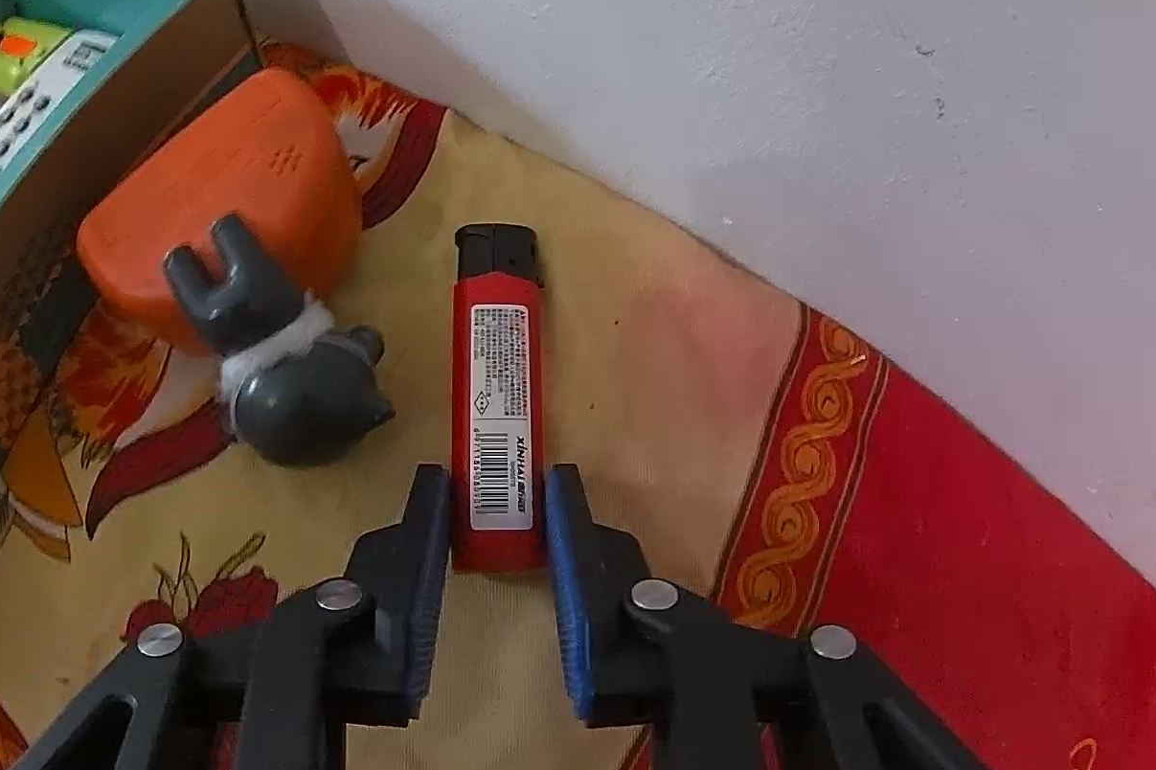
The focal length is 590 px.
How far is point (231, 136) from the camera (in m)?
0.119
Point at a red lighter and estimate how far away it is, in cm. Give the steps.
Position in the image: (497, 296)
Endpoints: (452, 398), (542, 397)
Apparent size = sqrt((542 - 452)**2 + (398 - 397)**2) = 90 px
True size ~ 1.9 cm
Depth = focal length * true size / apparent size = 590 * 1.9 / 90 = 12.5 cm
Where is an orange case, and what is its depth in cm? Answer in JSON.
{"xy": [262, 153], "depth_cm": 11.8}
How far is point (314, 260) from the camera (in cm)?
12.4
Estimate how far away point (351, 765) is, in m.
0.105
